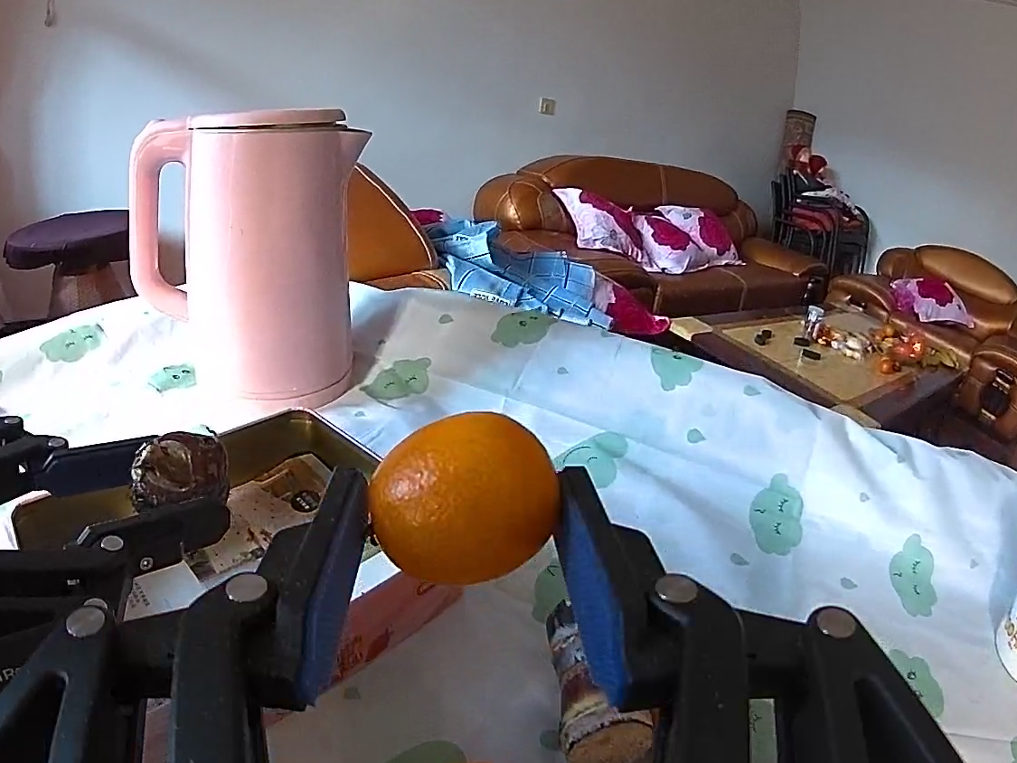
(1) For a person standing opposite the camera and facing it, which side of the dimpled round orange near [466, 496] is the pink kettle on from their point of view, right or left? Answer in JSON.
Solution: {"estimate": "right"}
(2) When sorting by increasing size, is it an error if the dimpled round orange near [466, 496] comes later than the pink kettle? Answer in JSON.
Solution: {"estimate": "yes"}
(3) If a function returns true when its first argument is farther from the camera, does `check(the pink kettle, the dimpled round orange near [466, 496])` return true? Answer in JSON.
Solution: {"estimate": "yes"}
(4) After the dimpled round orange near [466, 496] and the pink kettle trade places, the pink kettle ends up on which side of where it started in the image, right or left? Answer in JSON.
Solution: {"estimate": "right"}
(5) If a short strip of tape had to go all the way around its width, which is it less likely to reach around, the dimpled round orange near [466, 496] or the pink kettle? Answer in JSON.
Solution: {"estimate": "the pink kettle"}
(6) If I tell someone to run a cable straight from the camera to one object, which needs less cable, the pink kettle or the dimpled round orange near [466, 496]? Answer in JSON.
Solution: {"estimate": "the dimpled round orange"}
